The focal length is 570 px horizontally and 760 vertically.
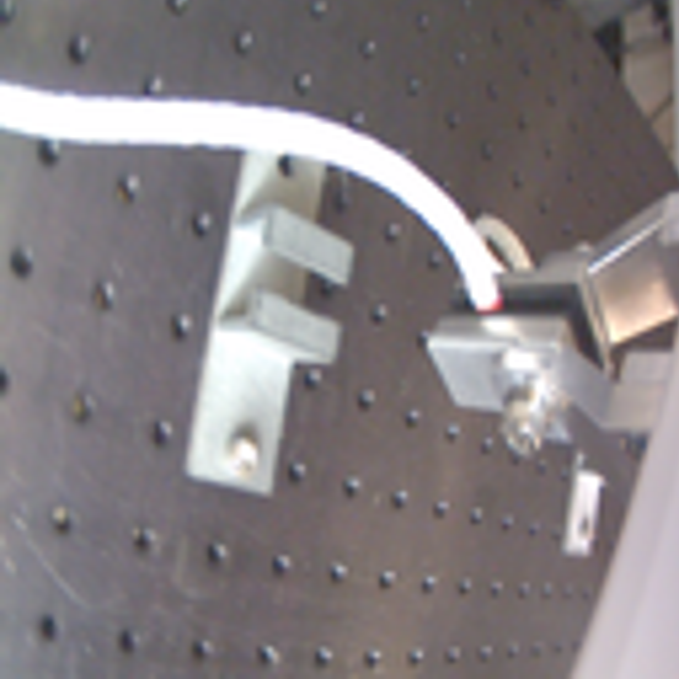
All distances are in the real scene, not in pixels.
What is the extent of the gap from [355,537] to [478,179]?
0.13 metres

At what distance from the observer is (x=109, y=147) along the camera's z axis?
150 mm

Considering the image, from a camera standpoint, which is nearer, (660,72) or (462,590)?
(462,590)

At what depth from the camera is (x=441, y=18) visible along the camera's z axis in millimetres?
232

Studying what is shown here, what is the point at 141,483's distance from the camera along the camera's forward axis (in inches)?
6.16

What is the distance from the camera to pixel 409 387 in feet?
0.72

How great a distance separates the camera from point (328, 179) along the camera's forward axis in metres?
0.20

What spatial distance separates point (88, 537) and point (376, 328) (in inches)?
4.50

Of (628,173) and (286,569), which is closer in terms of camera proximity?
(286,569)

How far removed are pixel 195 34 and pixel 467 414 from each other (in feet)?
0.52

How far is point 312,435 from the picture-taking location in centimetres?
19.2

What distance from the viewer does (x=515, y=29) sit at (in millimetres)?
265

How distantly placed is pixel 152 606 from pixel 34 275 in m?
0.08

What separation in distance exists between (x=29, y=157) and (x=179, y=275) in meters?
0.05

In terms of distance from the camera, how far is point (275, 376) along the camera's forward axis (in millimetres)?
180

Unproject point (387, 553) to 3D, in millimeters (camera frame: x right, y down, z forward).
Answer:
(19, 62, 213)

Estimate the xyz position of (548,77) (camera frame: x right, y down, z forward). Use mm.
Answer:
(113, -106, 282)

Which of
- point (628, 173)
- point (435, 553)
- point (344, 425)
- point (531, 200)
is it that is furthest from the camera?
point (628, 173)

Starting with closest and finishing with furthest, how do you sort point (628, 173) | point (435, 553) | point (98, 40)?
point (98, 40), point (435, 553), point (628, 173)

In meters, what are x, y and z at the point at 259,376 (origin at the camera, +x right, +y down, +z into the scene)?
(-0.025, 0.009, 0.177)

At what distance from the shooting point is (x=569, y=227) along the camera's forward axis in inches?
11.53

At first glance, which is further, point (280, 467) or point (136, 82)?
point (280, 467)

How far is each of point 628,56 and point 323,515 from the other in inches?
51.14
